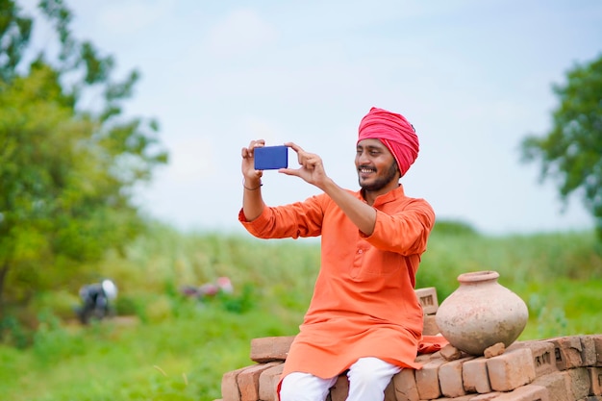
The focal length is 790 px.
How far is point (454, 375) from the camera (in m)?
3.758
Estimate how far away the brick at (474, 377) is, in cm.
373.0
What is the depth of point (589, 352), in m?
4.340
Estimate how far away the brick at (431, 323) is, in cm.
474.2
